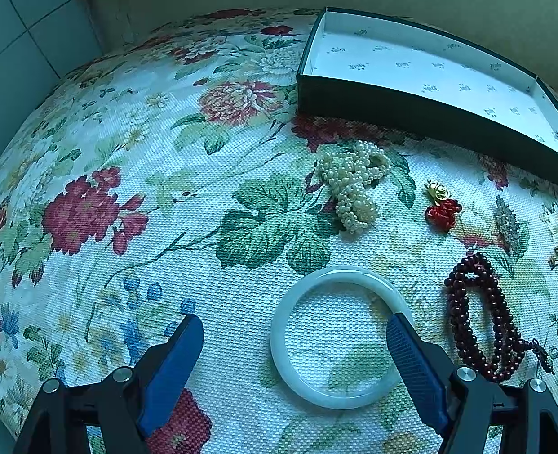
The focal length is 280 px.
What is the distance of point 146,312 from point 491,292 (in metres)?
0.194

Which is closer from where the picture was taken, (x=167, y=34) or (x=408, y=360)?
(x=408, y=360)

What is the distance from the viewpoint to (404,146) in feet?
0.603

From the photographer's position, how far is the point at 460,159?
0.582ft

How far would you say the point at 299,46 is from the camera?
27.0 centimetres

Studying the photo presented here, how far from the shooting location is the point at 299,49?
26.5 centimetres

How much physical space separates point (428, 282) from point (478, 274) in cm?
3.1

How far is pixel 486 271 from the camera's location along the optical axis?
12.5 centimetres

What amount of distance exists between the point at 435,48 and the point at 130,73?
1.288 ft

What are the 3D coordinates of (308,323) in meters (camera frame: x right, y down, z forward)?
(0.014, 0.047, 0.128)

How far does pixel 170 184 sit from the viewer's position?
0.575ft

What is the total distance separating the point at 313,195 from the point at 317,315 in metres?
0.070

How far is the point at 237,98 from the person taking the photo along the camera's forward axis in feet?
0.714

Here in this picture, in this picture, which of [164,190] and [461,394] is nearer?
[461,394]

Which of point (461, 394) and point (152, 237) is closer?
point (461, 394)

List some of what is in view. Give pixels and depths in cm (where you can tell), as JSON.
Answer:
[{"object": "pearl strand", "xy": [356, 185]}, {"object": "small red charm", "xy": [443, 208], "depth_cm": 14.5}, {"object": "pale jade bangle", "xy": [338, 338]}]

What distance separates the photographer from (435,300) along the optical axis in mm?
129

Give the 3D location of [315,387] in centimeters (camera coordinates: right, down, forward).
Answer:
(1.6, 7.4, 11.2)
